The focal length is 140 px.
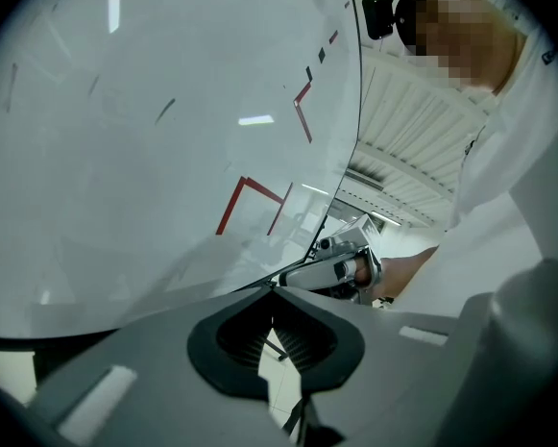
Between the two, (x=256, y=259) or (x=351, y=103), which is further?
(x=351, y=103)

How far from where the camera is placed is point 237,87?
10.4 cm

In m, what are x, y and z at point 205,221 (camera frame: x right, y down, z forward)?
(-0.083, -0.002, 0.152)

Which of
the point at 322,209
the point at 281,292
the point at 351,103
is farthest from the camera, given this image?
the point at 322,209

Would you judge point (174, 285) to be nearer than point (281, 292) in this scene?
No

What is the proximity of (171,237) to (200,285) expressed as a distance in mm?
102

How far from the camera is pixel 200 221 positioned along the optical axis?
146mm

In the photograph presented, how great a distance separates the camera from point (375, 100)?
123.6cm

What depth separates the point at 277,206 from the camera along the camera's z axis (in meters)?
0.284

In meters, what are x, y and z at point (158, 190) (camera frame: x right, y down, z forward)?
(-0.097, -0.026, 0.095)

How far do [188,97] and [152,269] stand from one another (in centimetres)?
16.1

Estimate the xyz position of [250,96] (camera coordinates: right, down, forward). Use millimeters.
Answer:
(-29, -134, 121)

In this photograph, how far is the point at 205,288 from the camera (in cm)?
20.1

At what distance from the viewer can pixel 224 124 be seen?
4.57 inches

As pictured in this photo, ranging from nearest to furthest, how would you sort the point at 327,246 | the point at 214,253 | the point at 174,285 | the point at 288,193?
the point at 174,285 → the point at 214,253 → the point at 327,246 → the point at 288,193

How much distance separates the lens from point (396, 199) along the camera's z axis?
3067 millimetres

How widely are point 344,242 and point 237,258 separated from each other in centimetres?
18.1

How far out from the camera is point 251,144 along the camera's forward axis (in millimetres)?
157

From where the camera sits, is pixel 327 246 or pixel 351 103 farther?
pixel 351 103

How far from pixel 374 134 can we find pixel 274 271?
2453 millimetres

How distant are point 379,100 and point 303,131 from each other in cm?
197.2

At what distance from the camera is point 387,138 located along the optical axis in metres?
1.690

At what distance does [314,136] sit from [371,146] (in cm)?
255.8
